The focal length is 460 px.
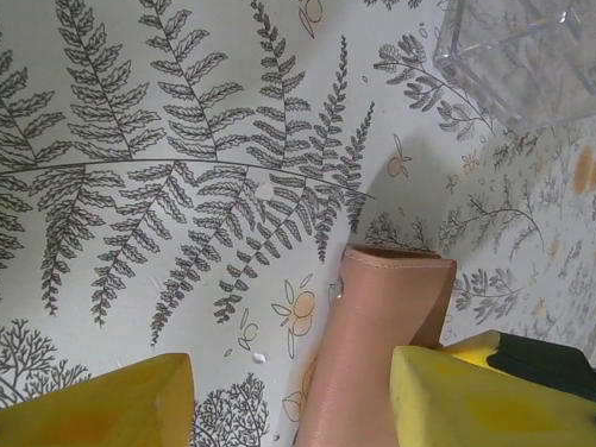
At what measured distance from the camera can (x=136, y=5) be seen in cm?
10.4

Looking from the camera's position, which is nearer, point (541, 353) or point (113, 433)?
point (113, 433)

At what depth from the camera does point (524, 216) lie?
30.3cm

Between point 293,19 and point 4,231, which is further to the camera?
point 293,19

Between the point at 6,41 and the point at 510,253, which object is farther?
the point at 510,253

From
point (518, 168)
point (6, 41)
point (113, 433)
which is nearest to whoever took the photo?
point (113, 433)

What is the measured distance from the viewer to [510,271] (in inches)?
12.10

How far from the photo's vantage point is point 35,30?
0.09 meters

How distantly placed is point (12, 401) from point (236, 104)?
3.63 inches

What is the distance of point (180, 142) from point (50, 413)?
0.07 m

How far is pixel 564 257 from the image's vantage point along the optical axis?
38.7cm

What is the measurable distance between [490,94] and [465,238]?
75 millimetres

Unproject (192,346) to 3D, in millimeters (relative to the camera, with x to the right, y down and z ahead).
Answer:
(-32, 37, 139)

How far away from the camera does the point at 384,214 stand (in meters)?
0.19

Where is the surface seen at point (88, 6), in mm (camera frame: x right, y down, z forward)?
(-46, -47, 97)

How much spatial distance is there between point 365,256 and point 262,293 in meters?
0.04

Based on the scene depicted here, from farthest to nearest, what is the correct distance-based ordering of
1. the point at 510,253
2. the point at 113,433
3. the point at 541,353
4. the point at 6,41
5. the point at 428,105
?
the point at 510,253 > the point at 428,105 > the point at 541,353 > the point at 6,41 > the point at 113,433

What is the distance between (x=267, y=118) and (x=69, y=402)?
93 mm

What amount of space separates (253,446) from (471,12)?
0.20 m

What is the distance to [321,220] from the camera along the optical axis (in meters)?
0.17

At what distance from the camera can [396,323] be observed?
179 millimetres

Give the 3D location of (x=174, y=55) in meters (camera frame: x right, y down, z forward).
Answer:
(-0.031, -0.042, 0.113)

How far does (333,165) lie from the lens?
0.16 meters
